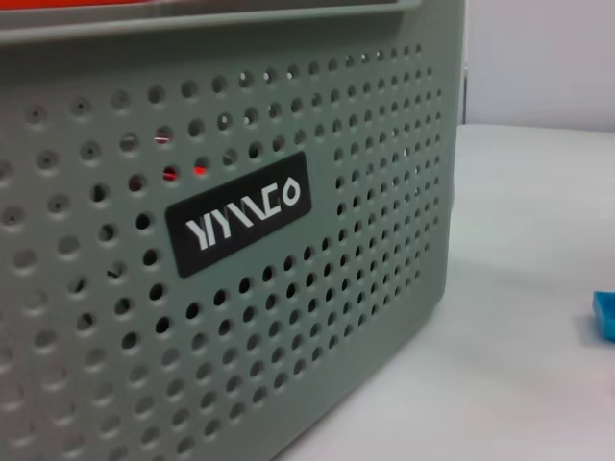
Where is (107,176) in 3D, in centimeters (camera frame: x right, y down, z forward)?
(-4.7, -1.4, 14.3)

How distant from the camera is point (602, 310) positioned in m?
0.292

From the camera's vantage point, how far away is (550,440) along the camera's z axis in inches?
8.97

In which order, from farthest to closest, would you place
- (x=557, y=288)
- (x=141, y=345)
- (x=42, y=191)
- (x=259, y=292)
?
(x=557, y=288), (x=259, y=292), (x=141, y=345), (x=42, y=191)

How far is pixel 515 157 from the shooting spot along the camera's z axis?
62.6cm

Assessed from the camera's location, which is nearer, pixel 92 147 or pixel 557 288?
pixel 92 147

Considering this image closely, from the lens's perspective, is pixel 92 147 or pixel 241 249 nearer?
pixel 92 147

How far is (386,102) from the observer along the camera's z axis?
0.748 feet

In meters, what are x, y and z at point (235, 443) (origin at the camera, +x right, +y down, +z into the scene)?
(-0.022, 0.069, 0.195)

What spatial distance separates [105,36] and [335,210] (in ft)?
0.351

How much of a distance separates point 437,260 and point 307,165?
0.127 metres

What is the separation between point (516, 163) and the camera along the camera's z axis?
60.2 centimetres

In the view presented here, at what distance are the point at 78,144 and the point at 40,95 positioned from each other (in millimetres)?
13

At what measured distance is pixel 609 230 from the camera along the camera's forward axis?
420 mm

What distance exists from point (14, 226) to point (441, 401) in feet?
0.622

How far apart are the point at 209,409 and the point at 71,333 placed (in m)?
0.056

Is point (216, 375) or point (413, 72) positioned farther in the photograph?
point (413, 72)

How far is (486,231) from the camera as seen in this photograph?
43.4 cm

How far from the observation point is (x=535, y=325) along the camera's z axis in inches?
12.10

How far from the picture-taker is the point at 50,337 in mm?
141

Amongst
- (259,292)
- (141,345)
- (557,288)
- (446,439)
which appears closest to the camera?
(141,345)

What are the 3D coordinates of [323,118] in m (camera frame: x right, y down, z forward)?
(0.007, -0.039, 0.198)

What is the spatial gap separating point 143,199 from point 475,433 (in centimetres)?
16.3
